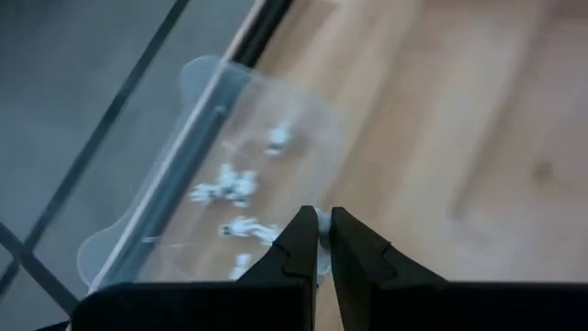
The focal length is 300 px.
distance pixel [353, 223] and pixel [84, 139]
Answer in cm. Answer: 172.8
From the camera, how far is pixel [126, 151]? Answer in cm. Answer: 136.8
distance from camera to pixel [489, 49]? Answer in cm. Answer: 26.3
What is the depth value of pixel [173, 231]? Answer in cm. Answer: 29.6
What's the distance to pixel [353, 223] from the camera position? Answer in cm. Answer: 8.9
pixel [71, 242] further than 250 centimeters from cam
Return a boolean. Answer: False
